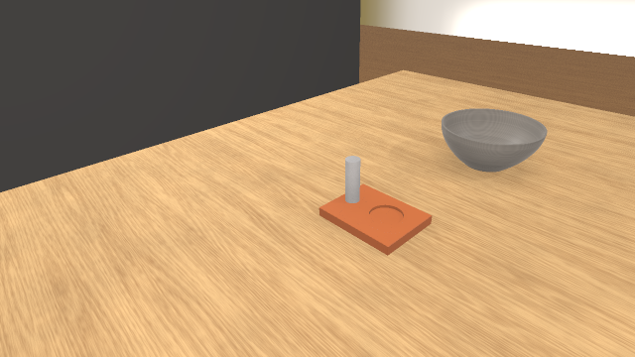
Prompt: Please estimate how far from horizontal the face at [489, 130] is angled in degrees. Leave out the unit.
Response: 56

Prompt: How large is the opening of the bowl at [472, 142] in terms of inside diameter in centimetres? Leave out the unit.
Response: 12

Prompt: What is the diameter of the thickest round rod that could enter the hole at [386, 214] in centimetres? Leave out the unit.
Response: 3

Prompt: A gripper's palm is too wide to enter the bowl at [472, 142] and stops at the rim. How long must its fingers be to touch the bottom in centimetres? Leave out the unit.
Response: 5

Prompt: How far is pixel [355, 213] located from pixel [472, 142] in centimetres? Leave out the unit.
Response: 17

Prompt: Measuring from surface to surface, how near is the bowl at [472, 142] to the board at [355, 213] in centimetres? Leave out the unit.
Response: 11

